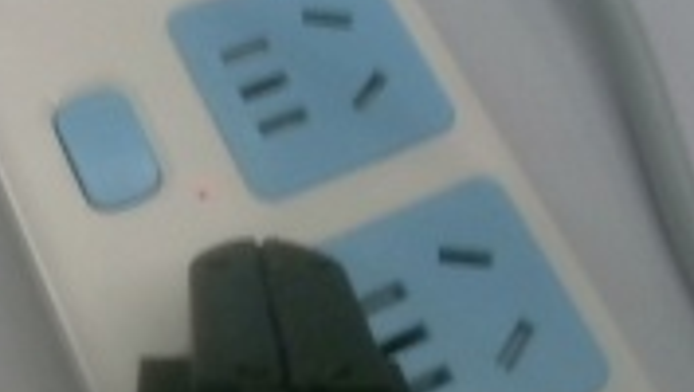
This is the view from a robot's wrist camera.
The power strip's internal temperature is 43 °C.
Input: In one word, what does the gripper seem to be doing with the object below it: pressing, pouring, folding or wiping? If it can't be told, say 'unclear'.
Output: Unclear
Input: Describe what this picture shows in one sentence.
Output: A dark gripper is held over a white power strip that has blue socket panels and a blue switch, on a pale surface.
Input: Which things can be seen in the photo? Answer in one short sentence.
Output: A white power strip with blue sockets and a blue switch, a dark gripper, and a grey cable-like strip are in view.
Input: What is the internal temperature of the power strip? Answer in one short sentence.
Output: The power strip's internal temperature is 43 °C.
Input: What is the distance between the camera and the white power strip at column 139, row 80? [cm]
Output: 12.3
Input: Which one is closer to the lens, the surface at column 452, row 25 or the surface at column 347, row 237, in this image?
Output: surface at column 347, row 237
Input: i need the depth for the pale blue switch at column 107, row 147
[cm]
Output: 11.8
